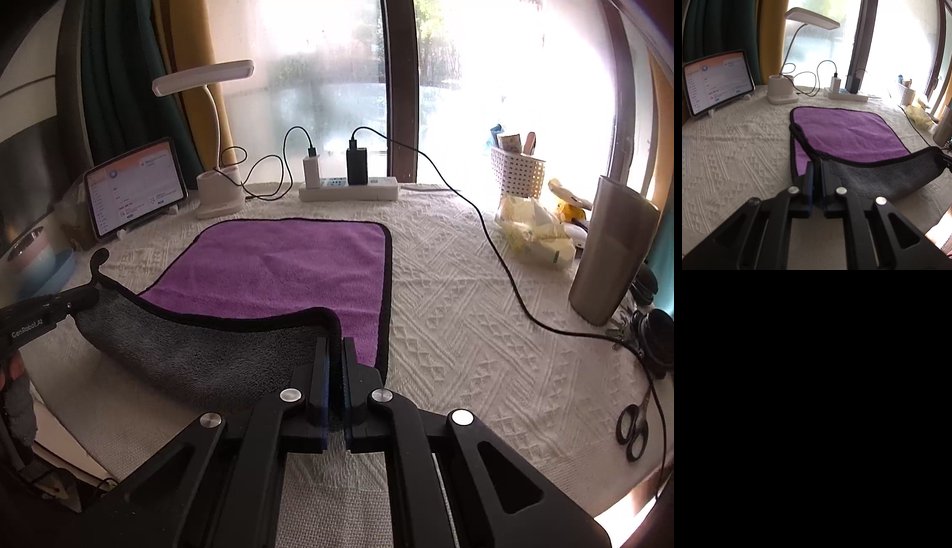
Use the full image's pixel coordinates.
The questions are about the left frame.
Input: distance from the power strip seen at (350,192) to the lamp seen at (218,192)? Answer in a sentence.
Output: The straight-line distance between the power strip seen at (350,192) and the lamp seen at (218,192) is 26.8 cm.
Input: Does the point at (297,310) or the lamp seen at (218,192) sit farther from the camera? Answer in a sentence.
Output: Of the point at (297,310) and the lamp seen at (218,192), the more remote from the camera is the lamp seen at (218,192).
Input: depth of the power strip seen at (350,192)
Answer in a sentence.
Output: The depth at the power strip seen at (350,192) is 47.0 cm.
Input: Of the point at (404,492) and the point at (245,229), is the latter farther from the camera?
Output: Yes
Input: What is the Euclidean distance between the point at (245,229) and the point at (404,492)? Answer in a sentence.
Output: The Euclidean distance from the point at (245,229) to the point at (404,492) measures 40.7 cm.
